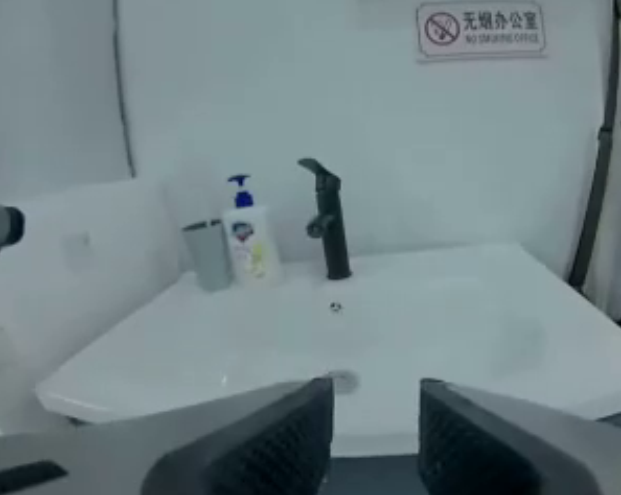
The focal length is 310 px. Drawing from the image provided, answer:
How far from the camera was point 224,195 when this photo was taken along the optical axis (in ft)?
2.252

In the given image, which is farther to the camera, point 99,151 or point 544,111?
point 99,151

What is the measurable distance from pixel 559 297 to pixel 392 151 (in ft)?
1.271

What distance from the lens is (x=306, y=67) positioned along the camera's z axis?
56.0 centimetres

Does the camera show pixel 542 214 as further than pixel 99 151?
No

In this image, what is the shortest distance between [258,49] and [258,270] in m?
0.436

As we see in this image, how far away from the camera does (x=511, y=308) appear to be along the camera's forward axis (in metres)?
0.366

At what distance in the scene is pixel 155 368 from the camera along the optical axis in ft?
1.266

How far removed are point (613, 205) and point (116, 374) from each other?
33.83 inches

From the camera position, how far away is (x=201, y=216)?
71.7 cm

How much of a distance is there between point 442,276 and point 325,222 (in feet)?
0.708

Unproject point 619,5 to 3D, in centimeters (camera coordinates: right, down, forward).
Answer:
(51.2, -42.1, 28.1)

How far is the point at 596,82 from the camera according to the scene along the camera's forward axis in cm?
39.4

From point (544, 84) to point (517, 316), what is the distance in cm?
44.5

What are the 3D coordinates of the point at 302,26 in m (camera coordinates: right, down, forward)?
(-0.033, -0.428, 0.535)

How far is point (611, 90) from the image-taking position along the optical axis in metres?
0.363

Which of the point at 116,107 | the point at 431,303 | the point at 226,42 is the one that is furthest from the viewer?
the point at 116,107

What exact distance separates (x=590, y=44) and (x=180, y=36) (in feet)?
2.798

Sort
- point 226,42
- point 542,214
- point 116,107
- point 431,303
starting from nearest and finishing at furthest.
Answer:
point 431,303 < point 542,214 < point 226,42 < point 116,107

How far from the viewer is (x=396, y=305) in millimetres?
451

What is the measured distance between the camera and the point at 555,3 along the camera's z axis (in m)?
0.374

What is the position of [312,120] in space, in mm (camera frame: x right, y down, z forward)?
(-2, -248, 588)

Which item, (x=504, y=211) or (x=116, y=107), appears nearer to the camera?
(x=504, y=211)
